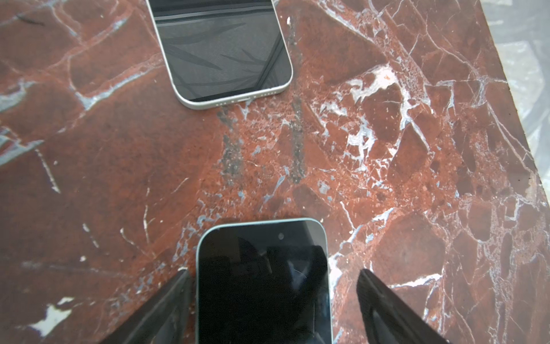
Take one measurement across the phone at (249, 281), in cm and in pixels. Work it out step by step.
Actual size ≈ 7.3 cm
Opposite edges: (197, 281), (328, 281)
Size in the image = 328 - 197 = 131 px
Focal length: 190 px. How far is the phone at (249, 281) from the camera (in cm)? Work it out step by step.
Depth = focal length * actual size / size in the image = 190 * 7.3 / 131 = 10.6 cm
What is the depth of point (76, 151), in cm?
9.1
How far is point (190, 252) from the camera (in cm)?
10.0
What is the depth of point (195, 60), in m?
0.106
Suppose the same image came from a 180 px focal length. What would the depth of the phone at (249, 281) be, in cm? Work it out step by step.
Depth = focal length * actual size / size in the image = 180 * 7.3 / 131 = 10.0 cm
